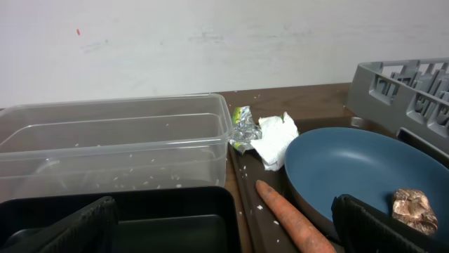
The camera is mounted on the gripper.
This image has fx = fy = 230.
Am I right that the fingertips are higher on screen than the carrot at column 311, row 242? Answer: Yes.
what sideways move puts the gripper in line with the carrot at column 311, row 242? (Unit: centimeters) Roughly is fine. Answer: In the left-right direction, the carrot at column 311, row 242 is displaced from the claw by 8 cm to the right.
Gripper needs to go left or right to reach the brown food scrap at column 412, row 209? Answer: In the photo, the brown food scrap at column 412, row 209 is found to the right of the gripper.
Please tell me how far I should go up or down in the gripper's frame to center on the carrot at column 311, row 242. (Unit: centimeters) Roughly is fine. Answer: The TCP, moving up or down in the gripper's frame to center on the carrot at column 311, row 242, needs to go 13 cm down.
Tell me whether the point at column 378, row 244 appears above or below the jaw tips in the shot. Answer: In the shot, the point at column 378, row 244 is below the jaw tips.
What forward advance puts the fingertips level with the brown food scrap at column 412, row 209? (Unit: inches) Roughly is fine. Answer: Measured along the approach axis, the fingertips are short of the brown food scrap at column 412, row 209 by 5 in.
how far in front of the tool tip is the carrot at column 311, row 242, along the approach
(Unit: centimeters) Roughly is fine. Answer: Only counting the approach direction, the carrot at column 311, row 242 is forward of the fingertip plane by 8 cm.
